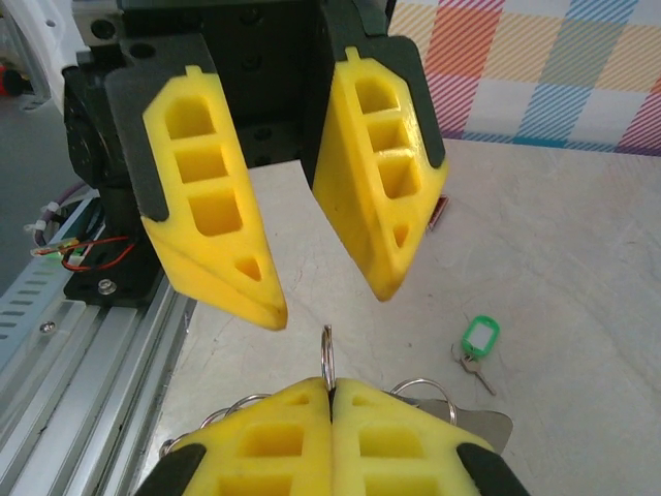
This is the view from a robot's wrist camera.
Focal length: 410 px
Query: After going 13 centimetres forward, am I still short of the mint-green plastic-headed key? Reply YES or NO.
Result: YES.
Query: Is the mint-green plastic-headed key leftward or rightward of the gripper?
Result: right
